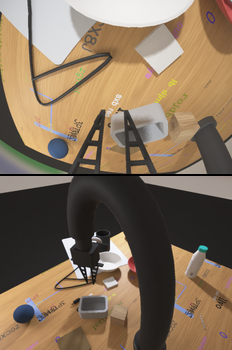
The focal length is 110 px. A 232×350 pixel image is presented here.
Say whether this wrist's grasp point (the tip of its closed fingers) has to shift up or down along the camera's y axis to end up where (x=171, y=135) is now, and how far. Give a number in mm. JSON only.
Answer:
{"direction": "down", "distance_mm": 70}

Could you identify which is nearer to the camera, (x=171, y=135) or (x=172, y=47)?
(x=172, y=47)

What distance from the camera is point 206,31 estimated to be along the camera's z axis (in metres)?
0.108

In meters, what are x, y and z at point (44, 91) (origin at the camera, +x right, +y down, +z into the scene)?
(-0.125, 0.007, 0.167)

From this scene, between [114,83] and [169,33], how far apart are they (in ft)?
0.327

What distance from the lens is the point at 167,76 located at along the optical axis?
0.151 meters

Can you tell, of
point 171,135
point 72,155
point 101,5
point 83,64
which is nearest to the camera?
point 101,5

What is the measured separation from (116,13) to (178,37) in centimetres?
8.6

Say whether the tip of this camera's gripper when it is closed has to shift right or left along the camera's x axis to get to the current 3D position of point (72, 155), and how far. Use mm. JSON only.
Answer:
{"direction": "left", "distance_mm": 150}

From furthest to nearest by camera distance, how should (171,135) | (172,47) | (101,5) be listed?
(171,135)
(172,47)
(101,5)

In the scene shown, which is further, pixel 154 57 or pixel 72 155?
pixel 72 155

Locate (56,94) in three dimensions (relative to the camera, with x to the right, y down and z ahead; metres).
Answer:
(-0.100, 0.013, 0.170)

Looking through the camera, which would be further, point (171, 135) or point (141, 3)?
point (171, 135)

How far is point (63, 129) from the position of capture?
0.227 m

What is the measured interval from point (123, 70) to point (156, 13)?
8.3cm

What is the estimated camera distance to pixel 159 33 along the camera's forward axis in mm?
111

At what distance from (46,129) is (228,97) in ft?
1.543

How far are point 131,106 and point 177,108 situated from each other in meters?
0.092

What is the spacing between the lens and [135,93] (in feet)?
0.548

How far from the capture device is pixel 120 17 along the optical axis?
3.32 inches

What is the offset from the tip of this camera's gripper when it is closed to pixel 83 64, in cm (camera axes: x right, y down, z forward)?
(-4.2, -5.8, 1.6)

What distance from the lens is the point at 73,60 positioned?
13.9 centimetres

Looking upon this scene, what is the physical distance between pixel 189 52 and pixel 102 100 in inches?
6.01

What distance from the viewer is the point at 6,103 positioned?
104.4 centimetres

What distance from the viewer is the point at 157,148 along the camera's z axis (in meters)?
0.280

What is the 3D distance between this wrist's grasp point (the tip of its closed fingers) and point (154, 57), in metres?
0.080

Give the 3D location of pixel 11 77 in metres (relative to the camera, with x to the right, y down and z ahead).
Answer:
(-0.204, -0.019, 0.150)
